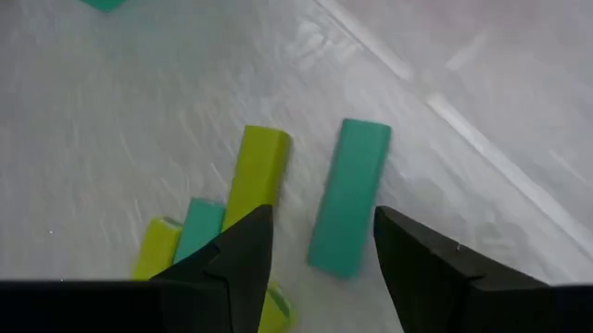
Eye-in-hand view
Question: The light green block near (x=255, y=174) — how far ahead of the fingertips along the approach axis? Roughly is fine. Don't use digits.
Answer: Two inches

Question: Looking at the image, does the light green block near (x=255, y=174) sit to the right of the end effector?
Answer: No

